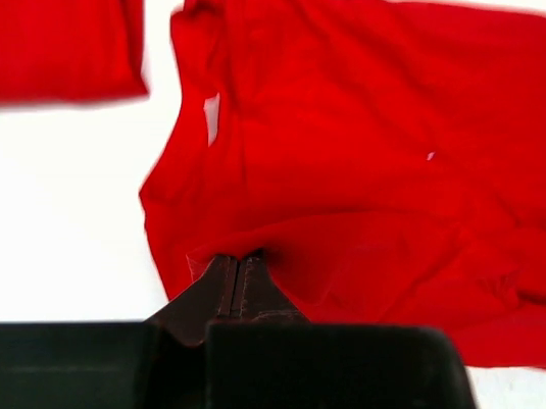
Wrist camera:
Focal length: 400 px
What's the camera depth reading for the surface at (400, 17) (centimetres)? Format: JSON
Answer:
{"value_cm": 26}
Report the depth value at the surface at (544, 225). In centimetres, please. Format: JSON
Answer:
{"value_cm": 28}
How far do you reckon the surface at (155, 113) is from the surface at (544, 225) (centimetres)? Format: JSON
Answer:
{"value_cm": 28}
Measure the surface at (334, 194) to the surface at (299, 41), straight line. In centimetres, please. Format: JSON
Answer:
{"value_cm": 11}
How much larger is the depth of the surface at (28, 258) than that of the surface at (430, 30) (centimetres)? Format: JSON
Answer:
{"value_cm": 5}
